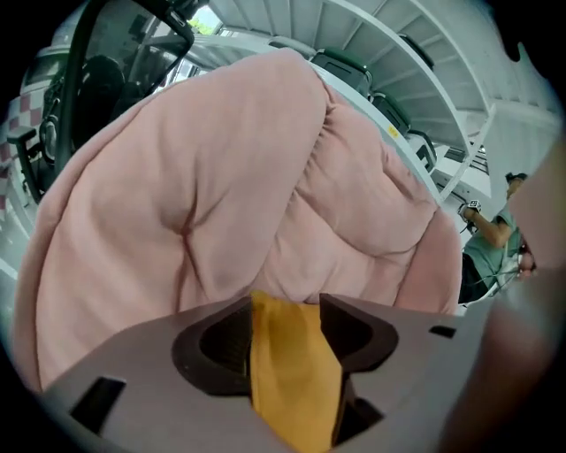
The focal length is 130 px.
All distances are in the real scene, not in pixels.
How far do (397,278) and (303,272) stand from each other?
0.799ft

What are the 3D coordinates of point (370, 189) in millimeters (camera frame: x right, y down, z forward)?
(138, -62, 188)

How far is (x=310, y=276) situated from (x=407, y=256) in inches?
10.12

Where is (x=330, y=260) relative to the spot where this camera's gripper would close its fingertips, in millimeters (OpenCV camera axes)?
(68, 1, 105)

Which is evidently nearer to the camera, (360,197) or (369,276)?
(360,197)

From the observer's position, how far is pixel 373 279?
246 millimetres

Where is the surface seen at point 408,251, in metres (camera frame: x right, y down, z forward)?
(0.293, 0.055, 0.249)

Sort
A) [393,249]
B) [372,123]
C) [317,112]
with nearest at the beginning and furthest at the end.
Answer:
1. [317,112]
2. [372,123]
3. [393,249]

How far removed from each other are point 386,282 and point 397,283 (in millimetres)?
39

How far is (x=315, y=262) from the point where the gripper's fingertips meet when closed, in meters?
0.10

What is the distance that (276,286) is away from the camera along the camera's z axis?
0.18m

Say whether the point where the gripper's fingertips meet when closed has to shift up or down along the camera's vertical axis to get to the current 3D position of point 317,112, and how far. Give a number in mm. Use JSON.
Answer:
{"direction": "up", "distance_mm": 202}

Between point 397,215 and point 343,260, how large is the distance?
13.6 centimetres

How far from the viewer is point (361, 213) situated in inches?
7.95

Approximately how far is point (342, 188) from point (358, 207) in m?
0.04

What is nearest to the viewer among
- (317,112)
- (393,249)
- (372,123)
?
(317,112)

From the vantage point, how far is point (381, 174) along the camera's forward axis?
0.18 metres

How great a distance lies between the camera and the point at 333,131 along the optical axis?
0.17 metres

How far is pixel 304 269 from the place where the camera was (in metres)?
0.20

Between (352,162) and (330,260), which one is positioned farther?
(330,260)

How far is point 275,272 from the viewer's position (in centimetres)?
18.5

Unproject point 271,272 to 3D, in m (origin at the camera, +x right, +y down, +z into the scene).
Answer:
(-0.018, 0.063, 0.184)

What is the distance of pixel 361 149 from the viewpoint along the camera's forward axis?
6.75 inches

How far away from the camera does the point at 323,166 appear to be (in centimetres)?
18.0

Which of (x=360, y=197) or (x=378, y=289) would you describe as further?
(x=378, y=289)

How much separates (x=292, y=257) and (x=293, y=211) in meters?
0.07
